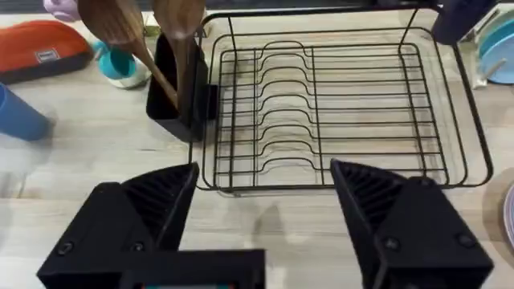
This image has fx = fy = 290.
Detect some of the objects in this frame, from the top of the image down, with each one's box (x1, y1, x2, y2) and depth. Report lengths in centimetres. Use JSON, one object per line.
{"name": "wooden spoon", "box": [78, 0, 178, 109], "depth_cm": 37.6}
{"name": "wooden spoon", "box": [153, 0, 206, 95], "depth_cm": 38.3}
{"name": "black wire dish rack", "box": [190, 6, 492, 195], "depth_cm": 53.3}
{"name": "blue plate", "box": [479, 19, 514, 59], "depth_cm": 46.1}
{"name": "orange pouch", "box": [0, 20, 92, 83], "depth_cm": 53.2}
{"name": "black utensil holder", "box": [146, 35, 218, 142], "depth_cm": 45.1}
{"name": "teal and white cup", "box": [93, 42, 150, 88], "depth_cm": 50.4}
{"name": "blue plastic cup", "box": [99, 49, 136, 79], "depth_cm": 48.9}
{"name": "blue plastic cup", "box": [0, 83, 50, 141], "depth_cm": 47.9}

